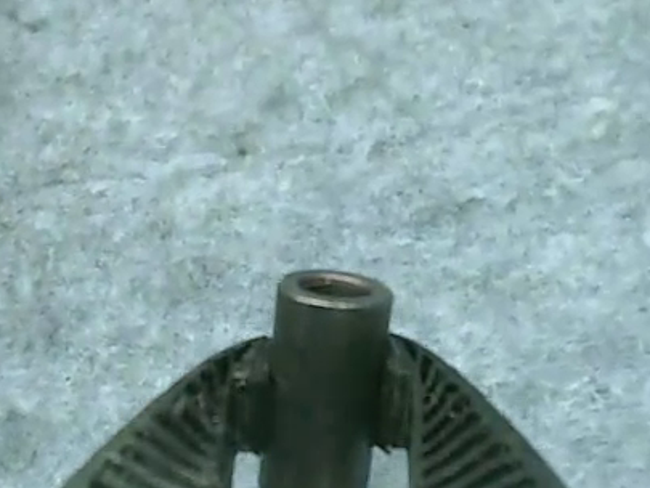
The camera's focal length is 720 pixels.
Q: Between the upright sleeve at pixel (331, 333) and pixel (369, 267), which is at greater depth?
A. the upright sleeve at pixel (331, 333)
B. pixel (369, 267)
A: B
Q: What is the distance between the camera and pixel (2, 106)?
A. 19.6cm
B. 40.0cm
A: A
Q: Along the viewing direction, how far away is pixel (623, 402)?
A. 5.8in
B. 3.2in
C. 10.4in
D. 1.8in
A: A
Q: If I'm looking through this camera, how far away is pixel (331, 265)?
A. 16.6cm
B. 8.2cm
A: A
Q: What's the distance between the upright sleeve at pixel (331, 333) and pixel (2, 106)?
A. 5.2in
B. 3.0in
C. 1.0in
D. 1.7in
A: A
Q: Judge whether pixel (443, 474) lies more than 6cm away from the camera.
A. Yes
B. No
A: A
